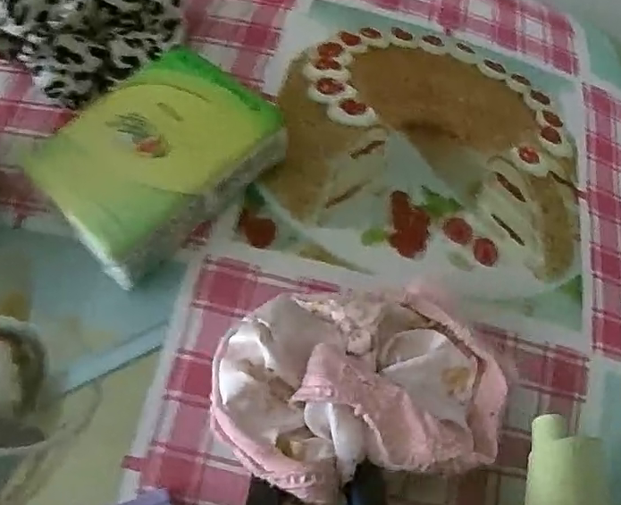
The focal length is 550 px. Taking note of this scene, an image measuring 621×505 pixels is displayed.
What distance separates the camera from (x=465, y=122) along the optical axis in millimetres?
189

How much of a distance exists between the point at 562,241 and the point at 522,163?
0.107 ft

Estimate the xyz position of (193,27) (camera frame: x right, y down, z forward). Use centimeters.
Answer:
(-4.3, -8.5, 19.0)

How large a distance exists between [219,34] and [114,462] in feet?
0.490

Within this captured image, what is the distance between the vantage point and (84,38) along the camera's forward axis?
0.522 ft

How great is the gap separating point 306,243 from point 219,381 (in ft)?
0.182

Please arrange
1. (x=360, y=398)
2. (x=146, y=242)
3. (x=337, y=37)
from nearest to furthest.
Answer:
(x=360, y=398) < (x=146, y=242) < (x=337, y=37)

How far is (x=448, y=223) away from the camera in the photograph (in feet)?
0.553

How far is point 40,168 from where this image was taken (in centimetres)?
13.7

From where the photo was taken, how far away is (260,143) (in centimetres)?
14.8

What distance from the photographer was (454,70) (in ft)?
0.650

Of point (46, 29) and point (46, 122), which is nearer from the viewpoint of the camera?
point (46, 29)

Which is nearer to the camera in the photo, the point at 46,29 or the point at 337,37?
the point at 46,29

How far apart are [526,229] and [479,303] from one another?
0.035 meters

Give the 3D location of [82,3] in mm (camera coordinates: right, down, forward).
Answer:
(-70, -81, 151)

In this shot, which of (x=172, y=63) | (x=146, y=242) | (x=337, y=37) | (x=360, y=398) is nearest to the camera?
(x=360, y=398)

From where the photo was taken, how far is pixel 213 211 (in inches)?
6.07

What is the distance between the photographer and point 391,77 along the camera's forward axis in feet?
0.629

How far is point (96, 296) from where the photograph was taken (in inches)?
5.73

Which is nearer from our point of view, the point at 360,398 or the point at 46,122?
the point at 360,398

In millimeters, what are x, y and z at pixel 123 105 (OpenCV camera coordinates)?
(-52, -43, 146)

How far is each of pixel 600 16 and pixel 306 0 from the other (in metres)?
0.178

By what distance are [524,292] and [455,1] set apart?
0.444 feet
